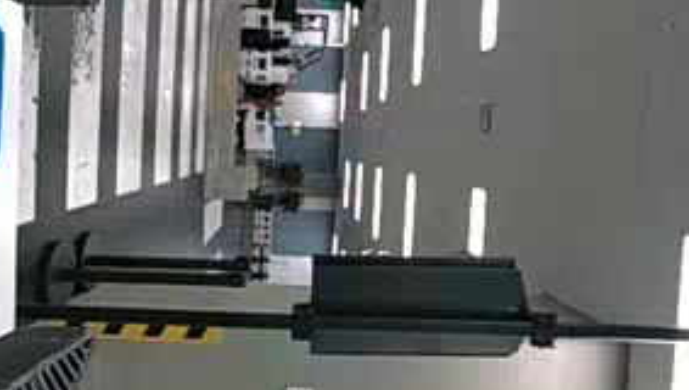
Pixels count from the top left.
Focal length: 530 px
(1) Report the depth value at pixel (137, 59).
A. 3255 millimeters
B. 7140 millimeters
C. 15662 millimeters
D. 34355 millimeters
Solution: A.
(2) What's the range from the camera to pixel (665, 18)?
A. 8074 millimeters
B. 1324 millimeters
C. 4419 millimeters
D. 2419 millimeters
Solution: D.
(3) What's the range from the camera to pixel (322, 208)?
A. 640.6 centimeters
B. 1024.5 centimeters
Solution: B.
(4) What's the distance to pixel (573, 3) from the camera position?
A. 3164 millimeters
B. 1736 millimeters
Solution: A.
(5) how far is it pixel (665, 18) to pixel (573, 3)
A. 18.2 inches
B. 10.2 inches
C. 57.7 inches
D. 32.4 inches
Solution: D.
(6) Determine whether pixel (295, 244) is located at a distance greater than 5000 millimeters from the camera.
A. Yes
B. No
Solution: A.
